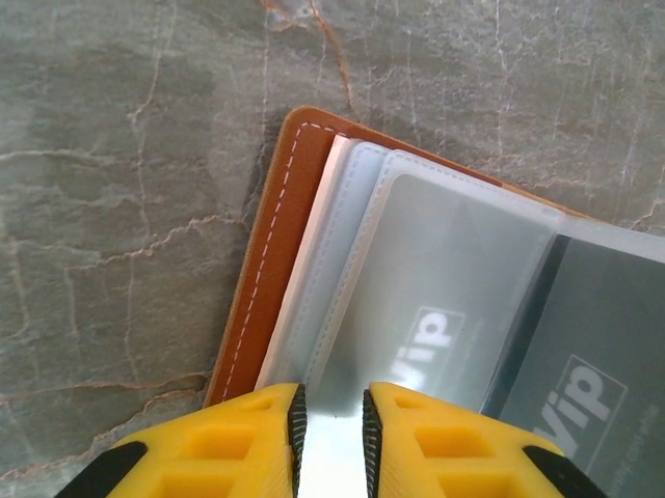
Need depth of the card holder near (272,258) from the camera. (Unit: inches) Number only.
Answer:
3.3
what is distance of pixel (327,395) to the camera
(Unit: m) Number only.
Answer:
0.097
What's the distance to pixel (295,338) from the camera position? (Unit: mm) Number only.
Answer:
89
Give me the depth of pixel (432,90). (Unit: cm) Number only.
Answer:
9.4
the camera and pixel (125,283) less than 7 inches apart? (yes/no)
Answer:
Yes.
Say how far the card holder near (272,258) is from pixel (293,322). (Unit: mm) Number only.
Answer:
15
